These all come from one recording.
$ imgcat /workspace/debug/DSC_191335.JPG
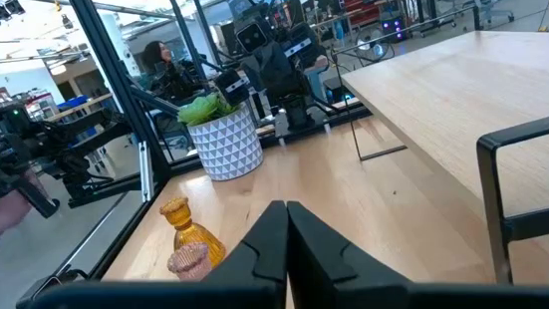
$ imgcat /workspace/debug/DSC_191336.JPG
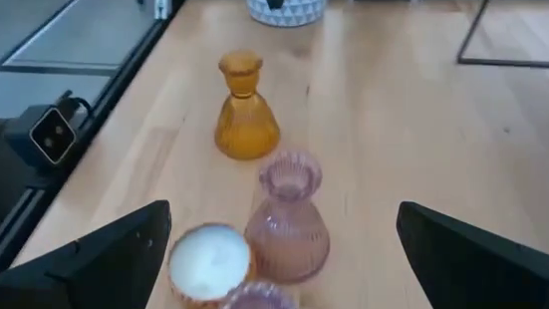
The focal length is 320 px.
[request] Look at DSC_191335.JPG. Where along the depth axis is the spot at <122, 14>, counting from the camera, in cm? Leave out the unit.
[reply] 401.2
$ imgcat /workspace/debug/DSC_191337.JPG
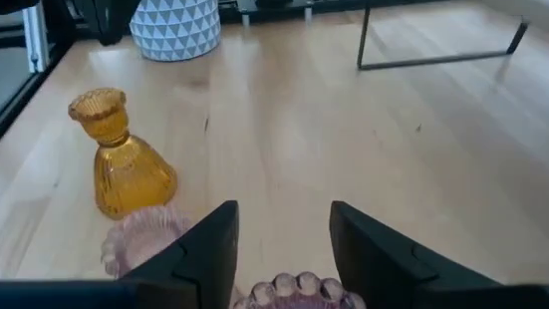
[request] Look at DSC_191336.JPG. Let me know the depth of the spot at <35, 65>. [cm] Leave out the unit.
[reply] 199.3
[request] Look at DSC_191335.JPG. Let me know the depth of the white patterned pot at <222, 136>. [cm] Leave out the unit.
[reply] 61.9
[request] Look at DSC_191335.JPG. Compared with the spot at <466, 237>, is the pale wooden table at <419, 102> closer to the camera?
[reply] yep
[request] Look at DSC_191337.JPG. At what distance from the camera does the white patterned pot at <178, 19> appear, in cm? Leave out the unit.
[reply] 41.7
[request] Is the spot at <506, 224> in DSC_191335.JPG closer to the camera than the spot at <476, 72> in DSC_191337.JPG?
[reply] yep
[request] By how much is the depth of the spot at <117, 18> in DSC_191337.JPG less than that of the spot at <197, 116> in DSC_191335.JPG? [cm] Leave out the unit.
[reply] 47.3
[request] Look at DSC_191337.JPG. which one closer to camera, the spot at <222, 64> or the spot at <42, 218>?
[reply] spot at <42, 218>
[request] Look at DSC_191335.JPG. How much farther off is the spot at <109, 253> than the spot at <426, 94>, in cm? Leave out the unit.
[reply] 23.0
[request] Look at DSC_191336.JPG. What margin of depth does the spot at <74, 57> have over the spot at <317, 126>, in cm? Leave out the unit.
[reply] 168.4
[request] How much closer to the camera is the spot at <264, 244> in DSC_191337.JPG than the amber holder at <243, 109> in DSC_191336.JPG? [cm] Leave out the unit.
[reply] 7.3
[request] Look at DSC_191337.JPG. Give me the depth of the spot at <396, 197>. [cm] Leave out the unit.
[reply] 26.3
